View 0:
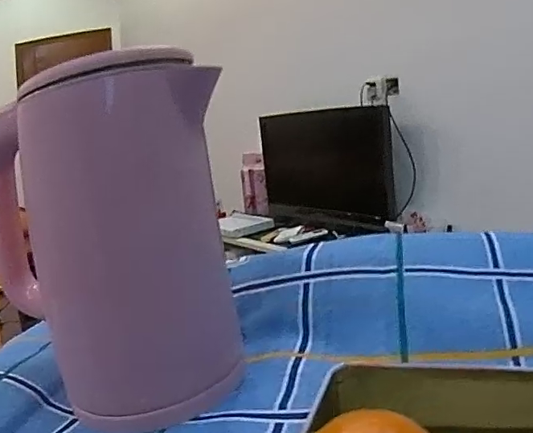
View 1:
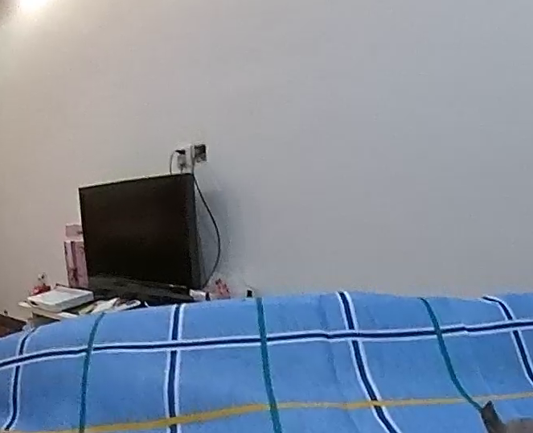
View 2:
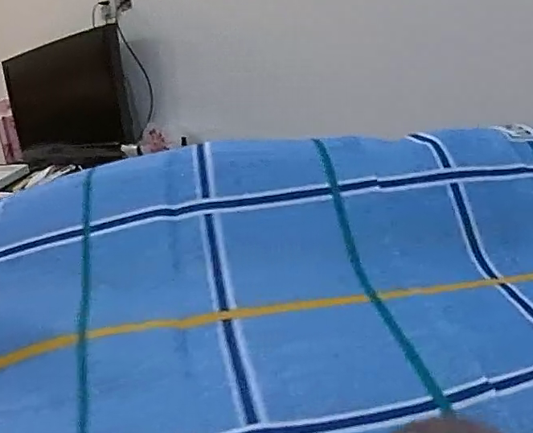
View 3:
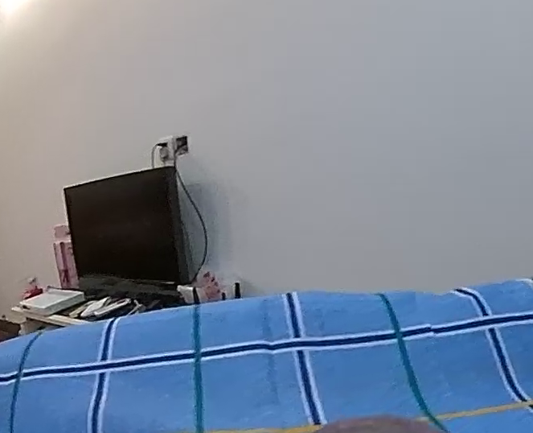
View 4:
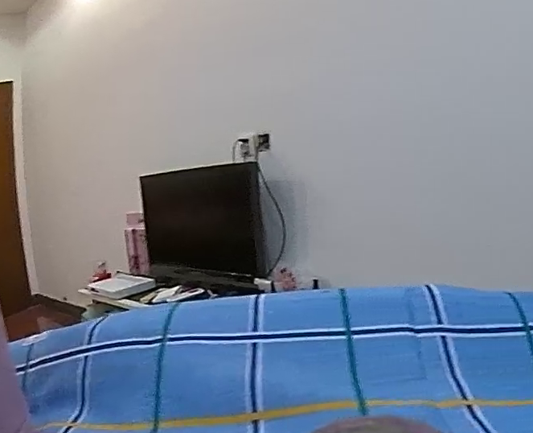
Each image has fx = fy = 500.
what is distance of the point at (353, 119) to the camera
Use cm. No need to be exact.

167

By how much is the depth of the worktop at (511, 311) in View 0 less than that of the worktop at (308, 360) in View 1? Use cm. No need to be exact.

7

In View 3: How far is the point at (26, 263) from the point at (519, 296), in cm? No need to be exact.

316

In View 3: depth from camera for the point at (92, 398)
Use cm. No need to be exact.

33

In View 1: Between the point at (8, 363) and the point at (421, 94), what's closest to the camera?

point at (8, 363)

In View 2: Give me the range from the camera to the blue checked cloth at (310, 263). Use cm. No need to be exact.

27

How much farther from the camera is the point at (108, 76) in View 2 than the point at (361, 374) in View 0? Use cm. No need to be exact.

139

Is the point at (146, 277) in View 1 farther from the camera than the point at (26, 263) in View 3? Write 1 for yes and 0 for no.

0

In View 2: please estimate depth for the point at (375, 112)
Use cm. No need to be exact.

132

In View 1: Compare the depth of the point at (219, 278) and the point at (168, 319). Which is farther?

point at (219, 278)

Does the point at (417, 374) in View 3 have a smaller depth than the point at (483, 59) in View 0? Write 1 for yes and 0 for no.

1

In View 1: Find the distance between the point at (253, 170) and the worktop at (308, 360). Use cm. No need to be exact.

146

